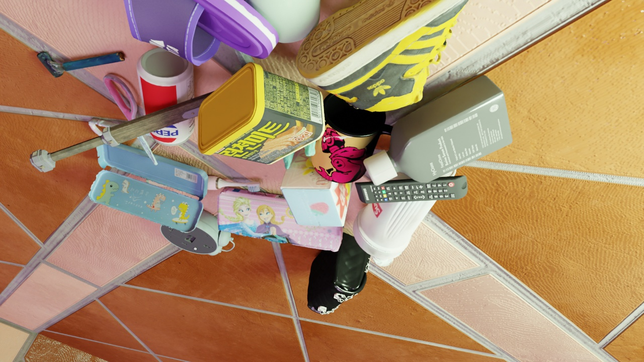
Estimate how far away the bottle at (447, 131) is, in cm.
56.0
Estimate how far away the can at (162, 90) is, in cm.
64.1
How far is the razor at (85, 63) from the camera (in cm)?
66.0
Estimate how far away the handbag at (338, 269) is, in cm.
89.0
